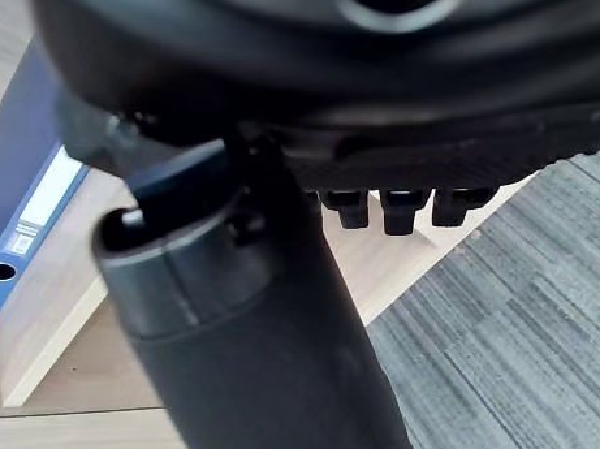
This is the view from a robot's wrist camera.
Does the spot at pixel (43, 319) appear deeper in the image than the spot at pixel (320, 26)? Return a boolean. true
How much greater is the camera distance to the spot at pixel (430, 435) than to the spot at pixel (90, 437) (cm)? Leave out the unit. 10.5
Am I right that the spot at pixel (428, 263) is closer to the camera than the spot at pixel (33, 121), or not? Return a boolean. false
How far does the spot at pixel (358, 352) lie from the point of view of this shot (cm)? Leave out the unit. 6.2
